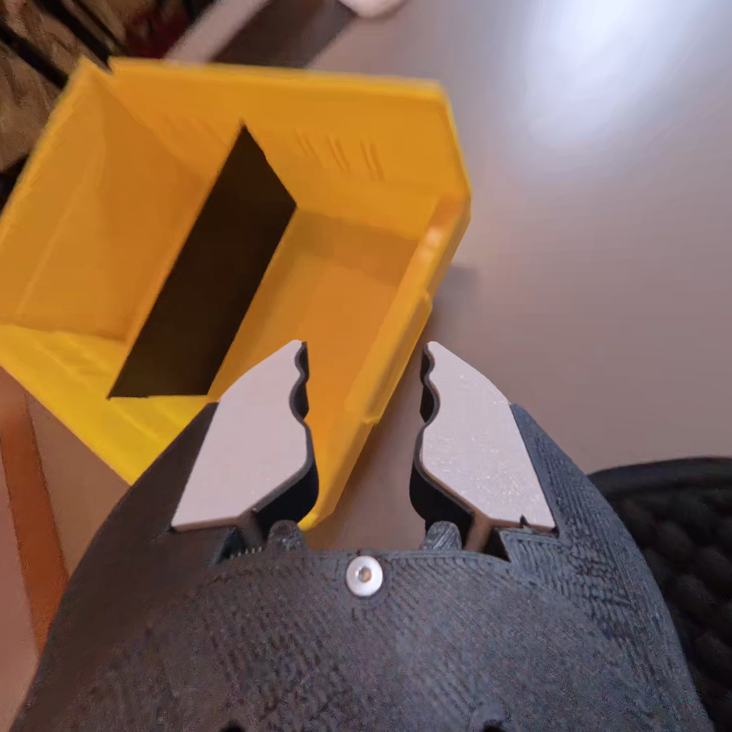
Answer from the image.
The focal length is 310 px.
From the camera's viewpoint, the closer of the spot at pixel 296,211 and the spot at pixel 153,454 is the spot at pixel 153,454.
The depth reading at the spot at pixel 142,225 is 28 cm.
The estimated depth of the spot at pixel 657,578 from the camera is 14 cm.
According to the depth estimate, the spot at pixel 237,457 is 7 cm from the camera.
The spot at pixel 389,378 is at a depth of 17 cm.
